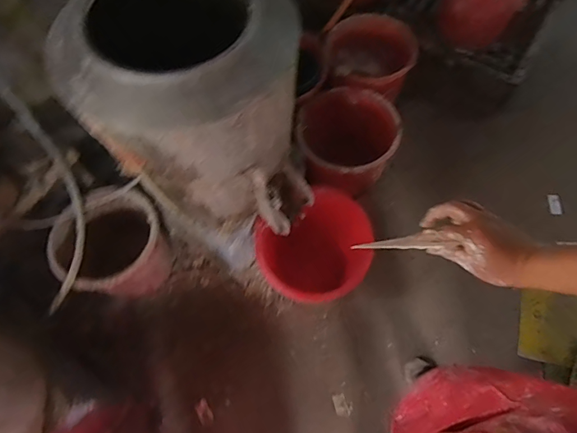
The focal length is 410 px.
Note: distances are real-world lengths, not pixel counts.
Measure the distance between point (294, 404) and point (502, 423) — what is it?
1052 millimetres

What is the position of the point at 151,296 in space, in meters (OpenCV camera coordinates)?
(-0.477, 0.281, 1.453)

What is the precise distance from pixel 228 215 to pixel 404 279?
68.3 centimetres

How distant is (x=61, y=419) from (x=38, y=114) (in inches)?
31.35

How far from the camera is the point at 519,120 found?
5.493 ft

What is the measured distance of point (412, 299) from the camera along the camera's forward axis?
141.0 cm

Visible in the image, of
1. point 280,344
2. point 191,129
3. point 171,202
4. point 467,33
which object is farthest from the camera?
point 467,33

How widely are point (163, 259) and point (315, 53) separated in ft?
2.934

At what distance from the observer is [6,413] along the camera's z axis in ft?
2.819

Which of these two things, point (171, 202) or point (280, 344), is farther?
point (280, 344)

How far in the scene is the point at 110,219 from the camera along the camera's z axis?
1.389 meters

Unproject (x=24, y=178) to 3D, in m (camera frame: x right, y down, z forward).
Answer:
(-0.701, -0.102, 1.130)

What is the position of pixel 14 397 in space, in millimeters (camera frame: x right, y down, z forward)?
(-570, 379, 887)

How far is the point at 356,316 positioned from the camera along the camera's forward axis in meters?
1.397

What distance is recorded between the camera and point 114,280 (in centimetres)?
123.3

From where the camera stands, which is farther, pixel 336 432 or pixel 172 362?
pixel 172 362

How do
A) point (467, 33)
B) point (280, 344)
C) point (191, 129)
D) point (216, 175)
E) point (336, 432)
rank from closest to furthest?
point (191, 129) → point (216, 175) → point (336, 432) → point (280, 344) → point (467, 33)

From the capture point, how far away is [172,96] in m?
0.685

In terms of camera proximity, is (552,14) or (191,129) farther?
(552,14)

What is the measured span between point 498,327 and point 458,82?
99.3 centimetres

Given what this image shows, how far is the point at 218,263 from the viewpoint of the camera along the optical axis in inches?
57.48

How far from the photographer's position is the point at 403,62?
1502mm

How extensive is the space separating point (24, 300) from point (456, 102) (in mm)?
1847
